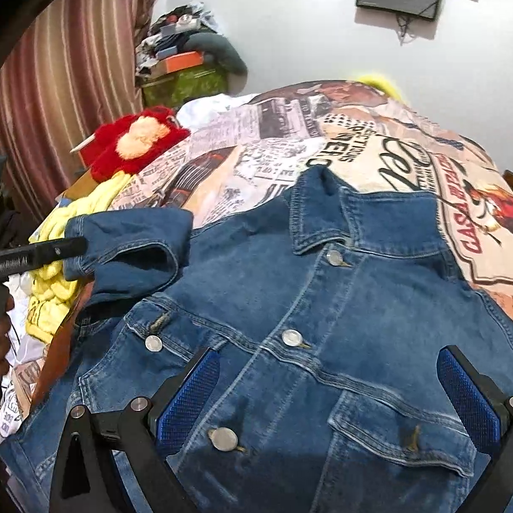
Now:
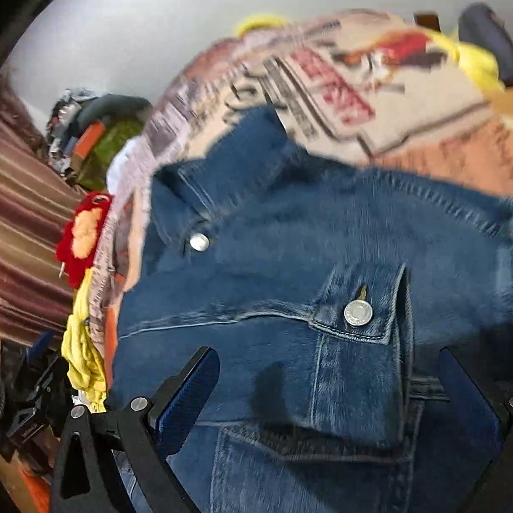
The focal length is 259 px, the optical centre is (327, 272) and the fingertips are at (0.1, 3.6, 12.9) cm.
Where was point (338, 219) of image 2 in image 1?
[453, 312]
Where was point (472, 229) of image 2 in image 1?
out of view
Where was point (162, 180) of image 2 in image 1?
[322, 181]
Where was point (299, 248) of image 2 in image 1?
[426, 317]
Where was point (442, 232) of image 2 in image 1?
[503, 351]
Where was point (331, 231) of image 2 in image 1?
[445, 317]
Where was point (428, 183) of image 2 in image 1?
[507, 319]
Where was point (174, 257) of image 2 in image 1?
[287, 248]
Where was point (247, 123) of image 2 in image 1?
[422, 203]
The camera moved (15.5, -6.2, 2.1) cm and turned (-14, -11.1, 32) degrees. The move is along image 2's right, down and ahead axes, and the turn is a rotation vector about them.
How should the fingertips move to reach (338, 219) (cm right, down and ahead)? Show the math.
In image 1: (453, 312)
Lens distortion: too large to triangulate
Estimated depth ~ 18.9 cm
Right of the camera = (x - centre x) * depth / focal length = (338 - 327) * 18.9 / 259 = 0.8 cm
Down from the camera = (y - centre y) * depth / focal length = (219 - 272) * 18.9 / 259 = -3.9 cm
From the fingertips = (right, down, depth) - fingertips = (0.8, -3.9, 18.9) - (0.1, 3.6, 12.9) = (0.7, -7.5, 6.0) cm
Between the fingers? no
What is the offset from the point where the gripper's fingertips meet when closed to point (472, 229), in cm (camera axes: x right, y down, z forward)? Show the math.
In image 1: out of view, so can't triangulate
Estimated depth ~ 15.3 cm
Right of the camera ~ 9.7 cm
Down from the camera ~ -2.9 cm
From the fingertips = (right, down, depth) - fingertips = (9.7, -2.9, 15.3) - (0.1, 3.6, 12.9) = (9.6, -6.5, 2.4) cm
Between the fingers? no
